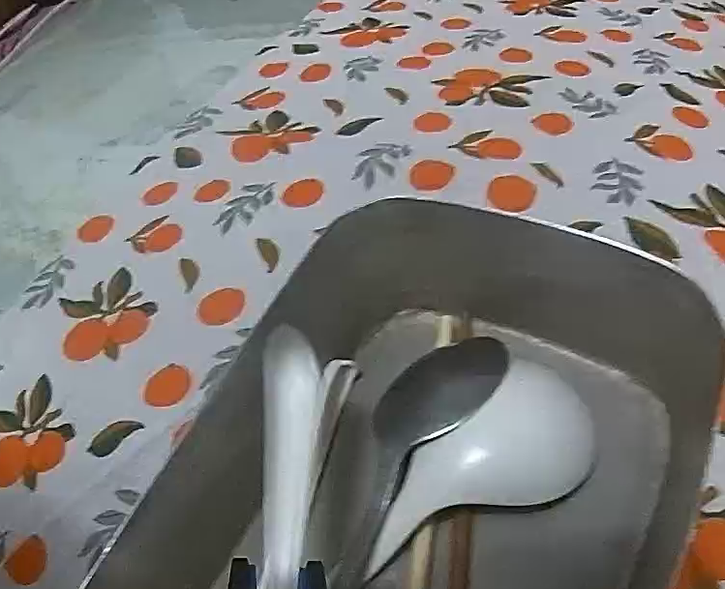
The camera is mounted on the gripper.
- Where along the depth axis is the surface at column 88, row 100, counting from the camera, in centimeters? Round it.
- 47 cm
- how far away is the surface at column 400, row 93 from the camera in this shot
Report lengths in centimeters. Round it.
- 34 cm
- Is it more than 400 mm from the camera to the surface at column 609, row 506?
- No
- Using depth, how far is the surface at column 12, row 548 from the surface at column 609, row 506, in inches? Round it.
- 9 in
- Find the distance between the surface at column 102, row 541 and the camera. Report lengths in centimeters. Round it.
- 19 cm
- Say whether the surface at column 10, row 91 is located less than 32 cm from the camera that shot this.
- No
